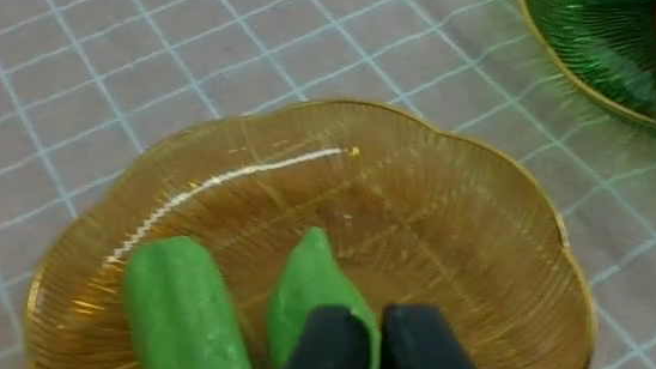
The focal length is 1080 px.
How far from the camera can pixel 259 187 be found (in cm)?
51.9

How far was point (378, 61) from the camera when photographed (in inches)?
23.58

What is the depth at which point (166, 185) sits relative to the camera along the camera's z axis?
508 millimetres

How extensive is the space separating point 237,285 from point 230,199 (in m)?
0.043

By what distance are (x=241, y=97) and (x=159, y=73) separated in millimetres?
52

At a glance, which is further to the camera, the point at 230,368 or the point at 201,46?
the point at 201,46

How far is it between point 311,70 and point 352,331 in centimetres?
49.6

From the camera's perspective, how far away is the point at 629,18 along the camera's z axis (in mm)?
607

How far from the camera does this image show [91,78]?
1.986ft

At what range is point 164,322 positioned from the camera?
0.446 meters

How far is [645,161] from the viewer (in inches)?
21.39

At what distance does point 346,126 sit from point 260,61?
11.1 cm

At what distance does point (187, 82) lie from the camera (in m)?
0.599

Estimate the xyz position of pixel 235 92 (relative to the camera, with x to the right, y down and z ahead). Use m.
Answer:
(-0.051, -0.050, 0.591)

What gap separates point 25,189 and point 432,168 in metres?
0.211

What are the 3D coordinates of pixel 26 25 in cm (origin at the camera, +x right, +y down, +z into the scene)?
(-17.7, -9.3, 63.5)

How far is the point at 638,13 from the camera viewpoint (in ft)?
1.993

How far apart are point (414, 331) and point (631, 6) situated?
54.2cm

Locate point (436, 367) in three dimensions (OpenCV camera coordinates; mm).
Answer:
(10, 17, 101)
